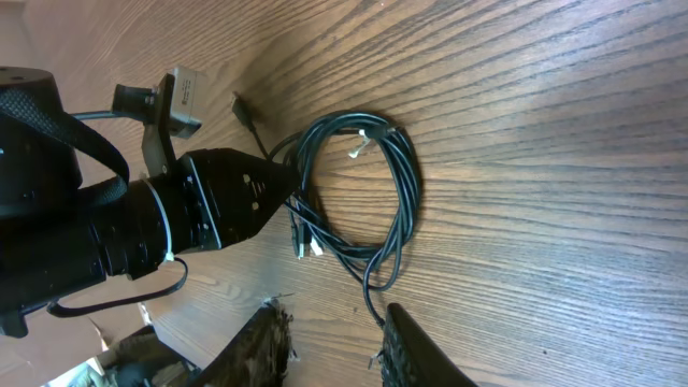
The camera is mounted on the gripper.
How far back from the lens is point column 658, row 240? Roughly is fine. about 0.18 m
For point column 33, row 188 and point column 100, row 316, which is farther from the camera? point column 100, row 316
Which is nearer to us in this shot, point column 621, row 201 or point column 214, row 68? point column 621, row 201
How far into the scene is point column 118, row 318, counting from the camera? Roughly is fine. about 0.86 m
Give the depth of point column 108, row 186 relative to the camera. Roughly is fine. about 0.21 m
